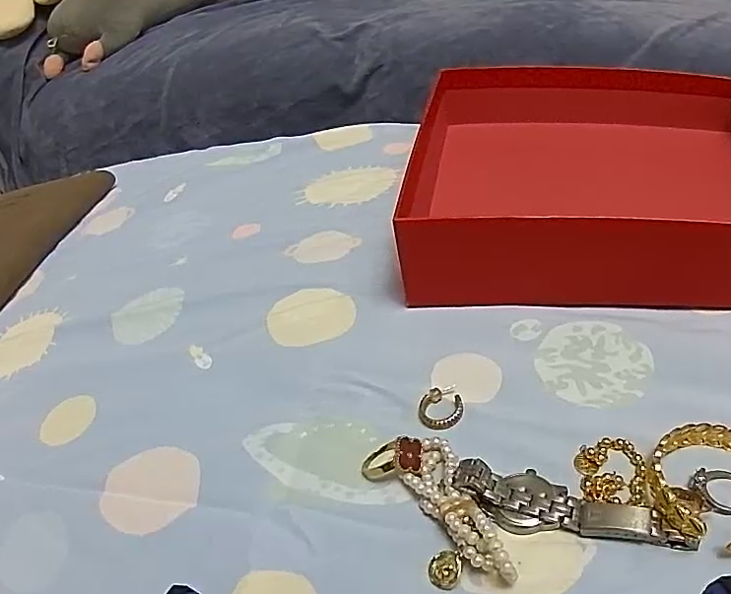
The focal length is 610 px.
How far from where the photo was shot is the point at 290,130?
0.937 metres

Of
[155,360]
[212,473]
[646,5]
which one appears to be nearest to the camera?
[212,473]

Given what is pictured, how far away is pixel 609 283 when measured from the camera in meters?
0.265

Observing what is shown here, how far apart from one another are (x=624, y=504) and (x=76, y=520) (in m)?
0.220

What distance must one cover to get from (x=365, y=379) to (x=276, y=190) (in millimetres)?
211

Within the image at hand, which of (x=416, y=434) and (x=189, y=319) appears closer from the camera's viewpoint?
(x=416, y=434)

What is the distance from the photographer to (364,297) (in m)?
0.309

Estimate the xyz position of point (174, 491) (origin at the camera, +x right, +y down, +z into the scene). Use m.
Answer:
(-0.079, 0.075, 0.231)

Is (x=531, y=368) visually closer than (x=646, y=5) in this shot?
Yes

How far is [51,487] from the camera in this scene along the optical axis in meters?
0.244

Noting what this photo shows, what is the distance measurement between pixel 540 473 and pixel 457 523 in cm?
4.1

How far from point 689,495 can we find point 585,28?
0.784 m

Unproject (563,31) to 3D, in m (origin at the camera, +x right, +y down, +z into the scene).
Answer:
(0.264, -0.396, 0.793)

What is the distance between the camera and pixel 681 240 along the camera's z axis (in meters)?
0.244

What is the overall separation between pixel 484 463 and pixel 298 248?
0.198 metres

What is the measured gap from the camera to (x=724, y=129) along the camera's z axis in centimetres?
41.9

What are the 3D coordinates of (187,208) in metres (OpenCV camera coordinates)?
(-0.131, -0.068, 0.436)

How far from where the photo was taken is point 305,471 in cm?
22.8

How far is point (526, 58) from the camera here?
2.663ft

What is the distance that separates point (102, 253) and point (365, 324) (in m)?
0.228

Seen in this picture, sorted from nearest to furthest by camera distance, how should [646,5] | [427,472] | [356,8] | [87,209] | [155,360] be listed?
[427,472], [155,360], [87,209], [646,5], [356,8]

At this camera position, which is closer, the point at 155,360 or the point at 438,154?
the point at 155,360

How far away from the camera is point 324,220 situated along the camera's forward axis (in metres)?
0.381
